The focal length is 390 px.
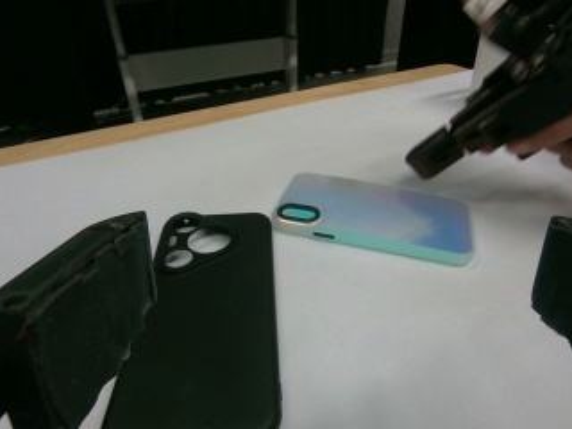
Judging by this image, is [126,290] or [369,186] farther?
[369,186]

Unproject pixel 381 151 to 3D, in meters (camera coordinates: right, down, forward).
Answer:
(0.099, -0.066, 0.396)

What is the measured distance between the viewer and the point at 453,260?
10.20 inches

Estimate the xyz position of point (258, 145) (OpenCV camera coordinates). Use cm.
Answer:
(-2.8, -7.2, 40.9)

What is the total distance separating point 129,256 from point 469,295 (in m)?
0.216

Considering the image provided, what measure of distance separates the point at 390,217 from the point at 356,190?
4.0cm

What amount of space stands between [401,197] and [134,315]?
0.267 metres

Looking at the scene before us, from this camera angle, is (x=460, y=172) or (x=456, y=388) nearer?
(x=456, y=388)

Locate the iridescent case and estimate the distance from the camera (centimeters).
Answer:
[376, 215], 29.6 centimeters

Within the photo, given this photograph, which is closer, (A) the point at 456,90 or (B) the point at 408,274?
(B) the point at 408,274

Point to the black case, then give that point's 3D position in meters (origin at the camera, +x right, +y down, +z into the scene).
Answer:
[206,313], at (-0.044, 0.055, 0.218)

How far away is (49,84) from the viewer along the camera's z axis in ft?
5.115

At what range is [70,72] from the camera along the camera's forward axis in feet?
4.907

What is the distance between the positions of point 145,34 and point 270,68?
0.574 m

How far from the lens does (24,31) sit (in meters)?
1.444

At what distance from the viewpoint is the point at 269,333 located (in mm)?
207

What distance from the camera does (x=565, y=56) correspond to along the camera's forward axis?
0.219 meters

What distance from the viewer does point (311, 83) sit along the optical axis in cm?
248.8

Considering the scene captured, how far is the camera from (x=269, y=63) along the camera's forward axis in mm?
1878
